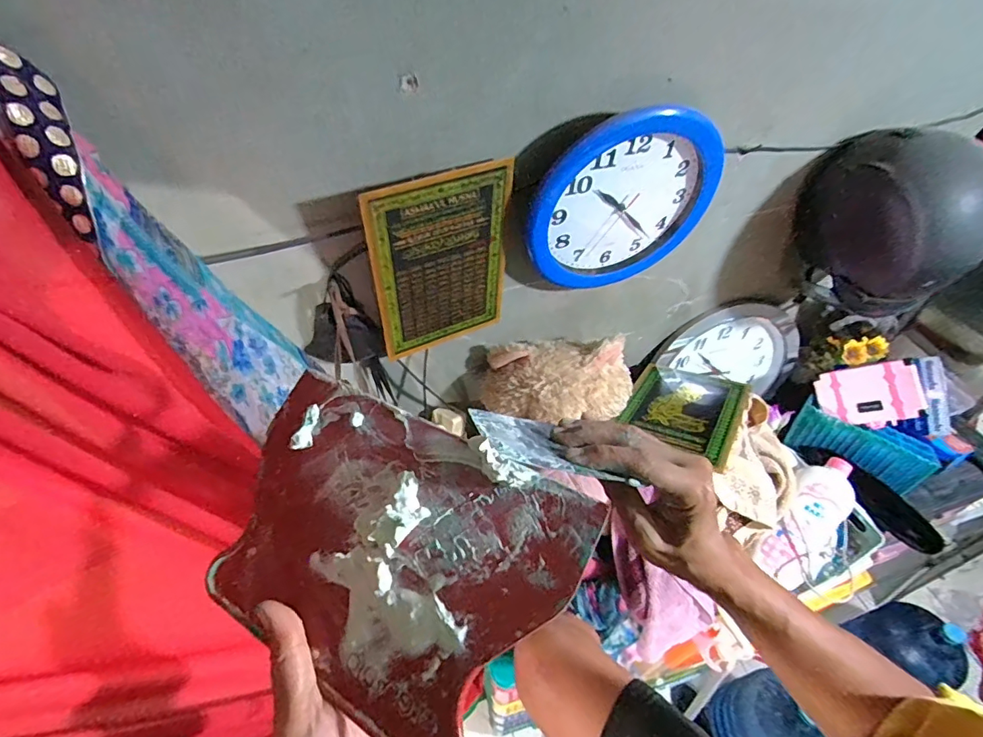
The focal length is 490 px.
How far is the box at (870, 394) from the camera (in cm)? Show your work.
Edges: (819, 406), (923, 389)
Real size: about 20.8 cm
Apparent size = sqrt((923 - 819)^2 + (406 - 389)^2) = 105 px
Distance from the camera = focal length * real size / apparent size = 490 * 20.8 / 105 = 97.1 cm
